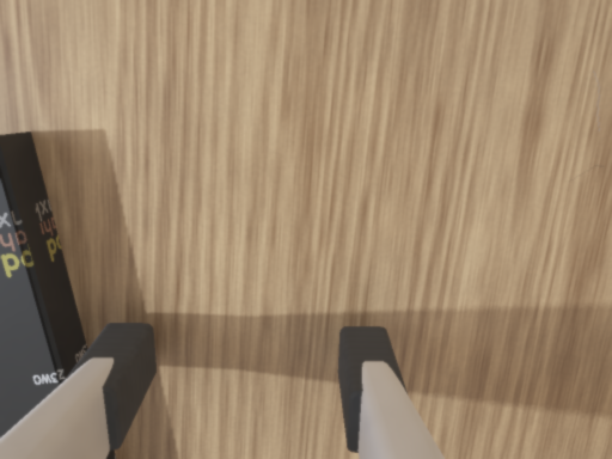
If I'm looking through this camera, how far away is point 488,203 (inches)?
About 3.9 inches from the camera.
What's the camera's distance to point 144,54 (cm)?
Point 144,54 sits about 9.2 centimetres away.
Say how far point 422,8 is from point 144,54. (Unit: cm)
approx 5.1 centimetres
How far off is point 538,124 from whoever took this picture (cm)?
Point 538,124 sits about 9.6 centimetres away.
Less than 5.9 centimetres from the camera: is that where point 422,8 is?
No
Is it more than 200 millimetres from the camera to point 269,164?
No
